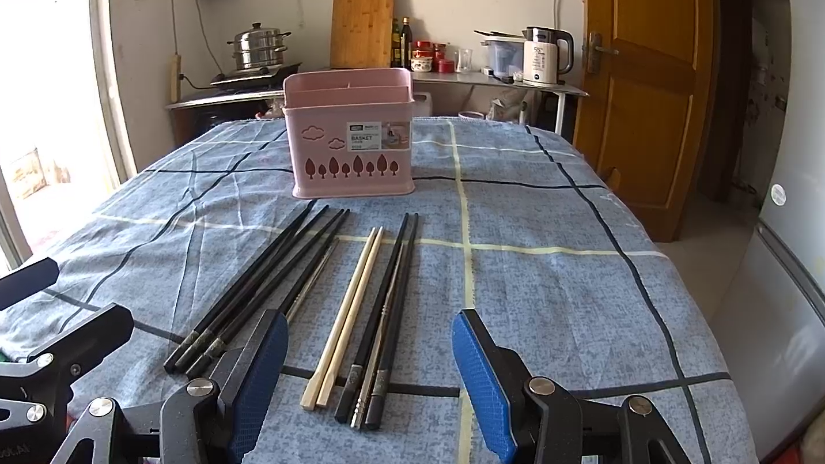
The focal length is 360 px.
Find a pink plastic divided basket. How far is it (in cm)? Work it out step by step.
Pixel: (348, 121)
Opposite edges: (287, 135), (411, 130)
Size in pixels = sqrt((411 - 287)^2 + (135 - 130)^2) = 124 px
True size ≈ 13.8 cm
Depth = focal length * true size / size in pixels = 360 * 13.8 / 124 = 40.1 cm
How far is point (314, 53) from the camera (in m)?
1.674
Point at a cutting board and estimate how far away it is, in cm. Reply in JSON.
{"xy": [362, 11], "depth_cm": 148.8}
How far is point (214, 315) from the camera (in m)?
0.247
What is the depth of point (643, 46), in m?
1.025
